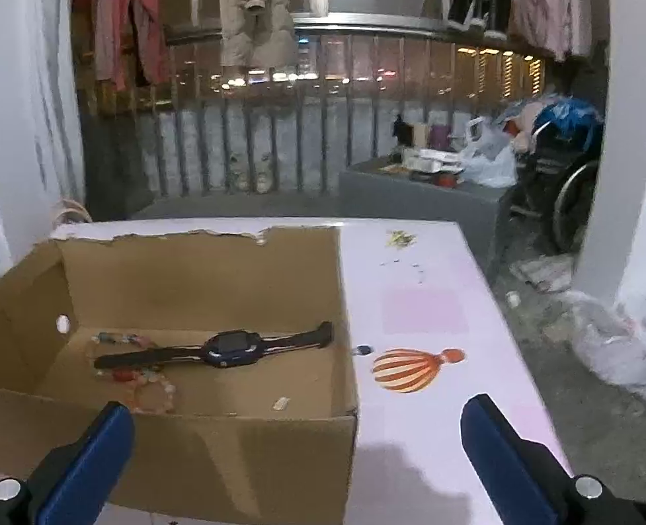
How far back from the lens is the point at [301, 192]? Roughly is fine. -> 8 feet
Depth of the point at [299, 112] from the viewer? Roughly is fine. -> 8 feet
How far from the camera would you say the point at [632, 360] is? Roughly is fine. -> 3 feet
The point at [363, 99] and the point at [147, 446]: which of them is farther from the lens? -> the point at [363, 99]
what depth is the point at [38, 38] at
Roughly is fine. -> 3 feet
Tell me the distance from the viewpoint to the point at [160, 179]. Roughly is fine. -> 8 feet
